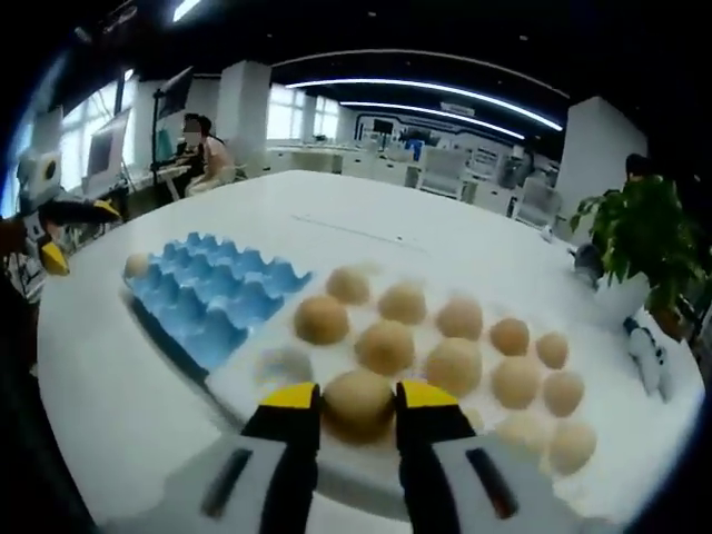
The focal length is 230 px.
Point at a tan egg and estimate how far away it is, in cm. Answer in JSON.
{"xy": [319, 317], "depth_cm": 16.4}
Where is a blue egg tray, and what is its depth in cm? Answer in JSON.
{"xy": [184, 295], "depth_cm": 17.5}
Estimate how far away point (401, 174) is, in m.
2.360
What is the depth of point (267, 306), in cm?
20.1
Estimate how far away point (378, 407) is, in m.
0.099
